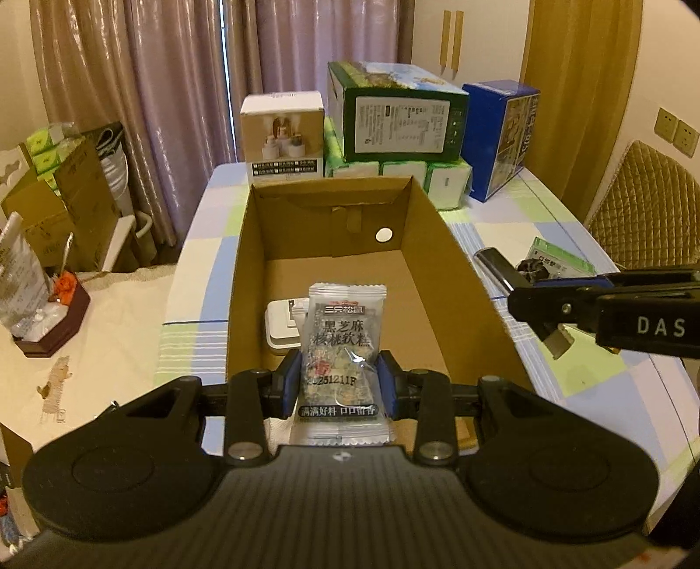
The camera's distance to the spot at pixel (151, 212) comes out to 1.498 m.
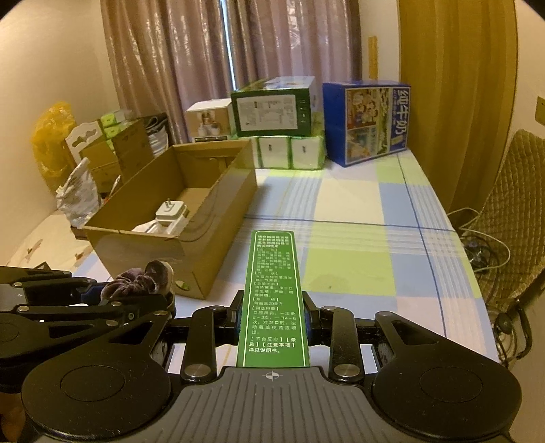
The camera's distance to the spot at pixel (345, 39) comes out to 1.151 m.
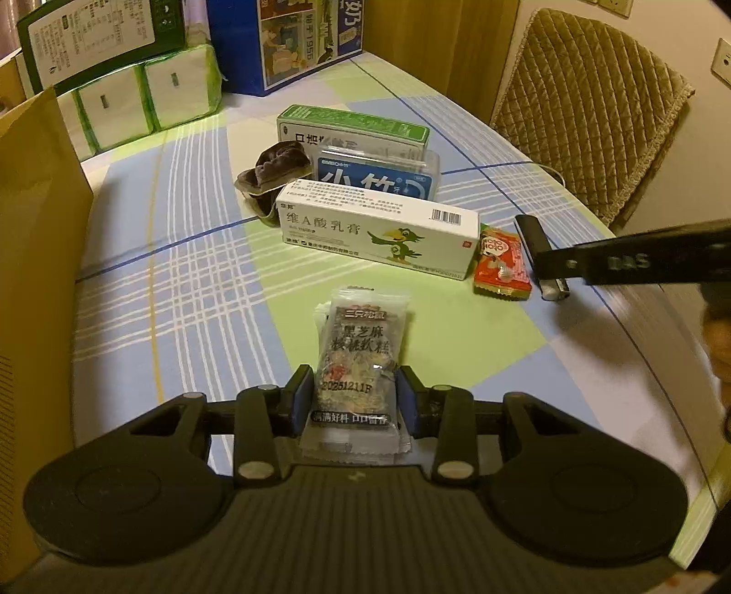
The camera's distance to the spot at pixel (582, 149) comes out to 0.582 m.
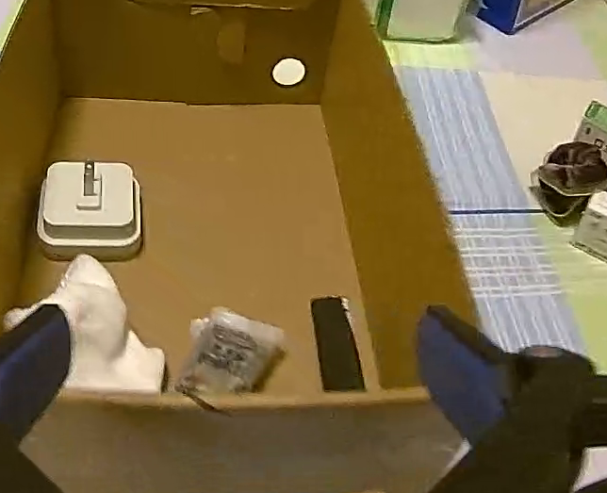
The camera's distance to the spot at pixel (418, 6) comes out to 0.616 m.
